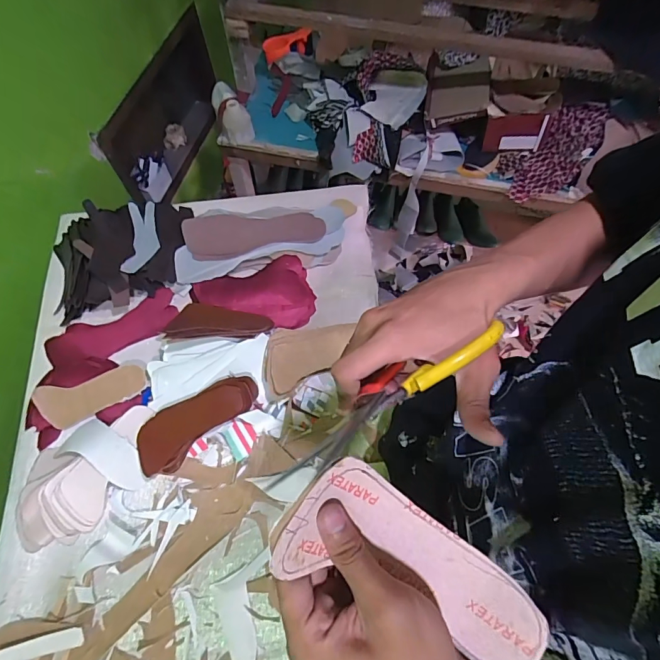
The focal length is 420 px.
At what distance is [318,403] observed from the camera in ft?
2.208

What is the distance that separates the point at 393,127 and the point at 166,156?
32.88 inches

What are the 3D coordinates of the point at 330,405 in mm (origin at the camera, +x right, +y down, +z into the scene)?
(1, 122, 674)

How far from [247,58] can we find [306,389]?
0.933m

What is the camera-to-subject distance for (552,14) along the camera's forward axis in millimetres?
925

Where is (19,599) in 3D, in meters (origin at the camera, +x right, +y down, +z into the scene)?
(-0.419, 0.363, 0.560)

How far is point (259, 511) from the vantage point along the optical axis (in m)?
0.606

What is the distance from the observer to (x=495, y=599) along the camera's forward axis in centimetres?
24.0

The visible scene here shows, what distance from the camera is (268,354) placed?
2.158 ft

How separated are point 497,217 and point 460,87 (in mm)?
511

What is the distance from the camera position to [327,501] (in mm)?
239

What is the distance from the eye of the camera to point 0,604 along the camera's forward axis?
0.560 meters

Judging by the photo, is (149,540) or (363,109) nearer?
(149,540)

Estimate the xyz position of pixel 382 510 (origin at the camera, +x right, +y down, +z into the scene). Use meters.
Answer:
(0.032, 0.110, 0.254)

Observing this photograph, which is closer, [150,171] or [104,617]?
[104,617]

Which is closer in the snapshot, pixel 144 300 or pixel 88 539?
pixel 88 539

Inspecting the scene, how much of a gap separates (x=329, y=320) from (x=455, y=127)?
2.123 ft

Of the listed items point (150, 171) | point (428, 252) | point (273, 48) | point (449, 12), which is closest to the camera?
point (449, 12)

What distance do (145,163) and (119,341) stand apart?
90.5 cm

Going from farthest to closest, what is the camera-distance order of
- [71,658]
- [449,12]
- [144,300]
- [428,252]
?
[428,252] → [449,12] → [144,300] → [71,658]

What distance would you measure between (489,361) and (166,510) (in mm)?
531

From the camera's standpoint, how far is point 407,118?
1005 mm

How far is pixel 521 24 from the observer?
3.137 ft
